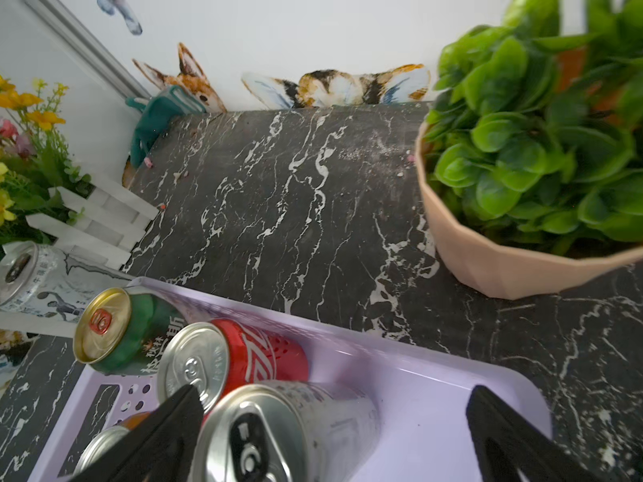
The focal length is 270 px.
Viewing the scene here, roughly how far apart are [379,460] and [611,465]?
15.2 centimetres

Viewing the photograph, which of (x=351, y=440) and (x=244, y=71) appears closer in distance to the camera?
(x=351, y=440)

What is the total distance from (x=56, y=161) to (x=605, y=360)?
1.915 feet

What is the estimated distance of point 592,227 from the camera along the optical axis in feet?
0.412

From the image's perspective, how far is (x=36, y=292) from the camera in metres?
0.249

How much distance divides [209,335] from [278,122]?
1.150ft

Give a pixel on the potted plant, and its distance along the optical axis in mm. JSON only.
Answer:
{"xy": [545, 260], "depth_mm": 119}

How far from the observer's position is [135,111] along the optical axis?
584 millimetres

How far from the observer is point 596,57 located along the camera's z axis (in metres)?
0.111

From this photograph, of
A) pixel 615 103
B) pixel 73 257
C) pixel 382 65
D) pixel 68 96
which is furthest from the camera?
pixel 68 96

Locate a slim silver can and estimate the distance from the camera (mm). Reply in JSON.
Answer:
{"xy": [278, 429], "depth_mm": 111}

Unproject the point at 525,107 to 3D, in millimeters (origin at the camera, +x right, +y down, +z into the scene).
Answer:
(94, -57, 120)

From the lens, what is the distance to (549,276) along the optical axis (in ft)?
0.441

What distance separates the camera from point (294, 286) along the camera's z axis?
303mm

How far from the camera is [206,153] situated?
47.9 cm

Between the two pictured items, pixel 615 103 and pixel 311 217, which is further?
pixel 311 217

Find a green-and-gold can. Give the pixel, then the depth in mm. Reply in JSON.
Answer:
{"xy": [126, 329], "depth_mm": 214}

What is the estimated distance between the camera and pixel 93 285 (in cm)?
28.2

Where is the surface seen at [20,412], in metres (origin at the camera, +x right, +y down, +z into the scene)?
(-0.403, 0.215, 0.380)

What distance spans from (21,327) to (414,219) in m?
0.502

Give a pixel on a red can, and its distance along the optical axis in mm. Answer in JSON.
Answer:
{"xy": [252, 355], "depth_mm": 183}
